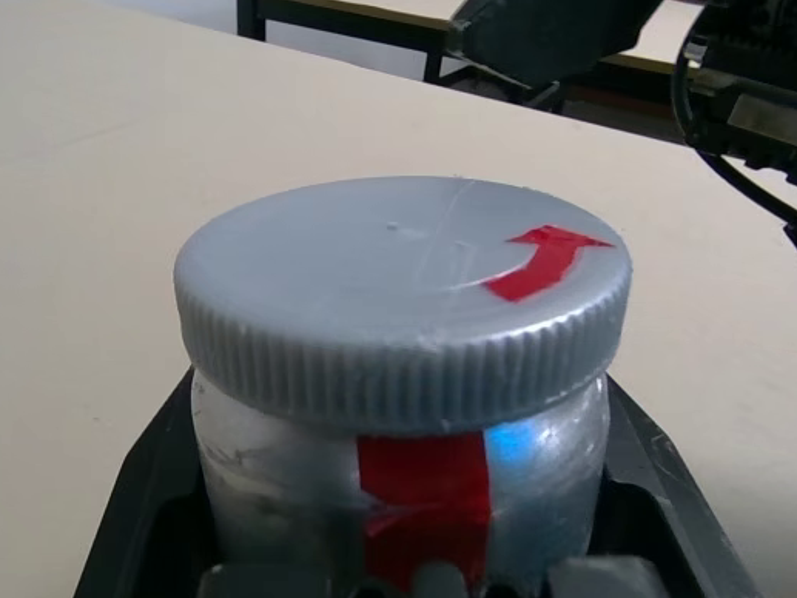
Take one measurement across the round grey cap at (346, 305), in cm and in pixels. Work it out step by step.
True size ~ 5.4 cm
Edge pixels: (178, 305), (625, 305)
Size in the image = 625 - 178 = 447 px
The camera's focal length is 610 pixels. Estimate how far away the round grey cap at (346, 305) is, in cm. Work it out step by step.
Distance from the camera = focal length * true size / size in the image = 610 * 5.4 / 447 = 7.4 cm
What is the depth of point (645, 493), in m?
0.076
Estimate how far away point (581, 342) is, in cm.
6.8
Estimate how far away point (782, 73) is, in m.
0.146
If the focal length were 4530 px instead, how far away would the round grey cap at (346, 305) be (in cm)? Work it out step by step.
Distance from the camera = focal length * true size / size in the image = 4530 * 5.4 / 447 = 54.7 cm
